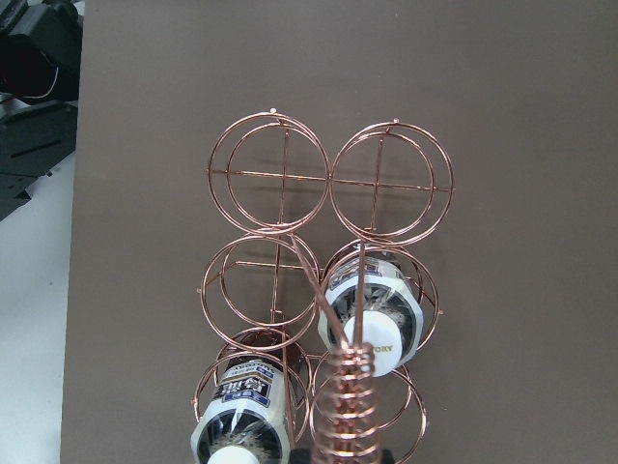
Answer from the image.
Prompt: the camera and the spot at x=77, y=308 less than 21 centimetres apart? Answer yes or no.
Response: No

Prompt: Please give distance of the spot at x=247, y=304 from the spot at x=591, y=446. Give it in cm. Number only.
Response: 36.1

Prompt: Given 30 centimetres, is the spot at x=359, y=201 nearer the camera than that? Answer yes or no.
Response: No

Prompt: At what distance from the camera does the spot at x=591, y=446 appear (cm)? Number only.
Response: 43.0

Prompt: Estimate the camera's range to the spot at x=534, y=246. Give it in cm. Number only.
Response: 42.8

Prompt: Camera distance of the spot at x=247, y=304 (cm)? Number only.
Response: 45.2

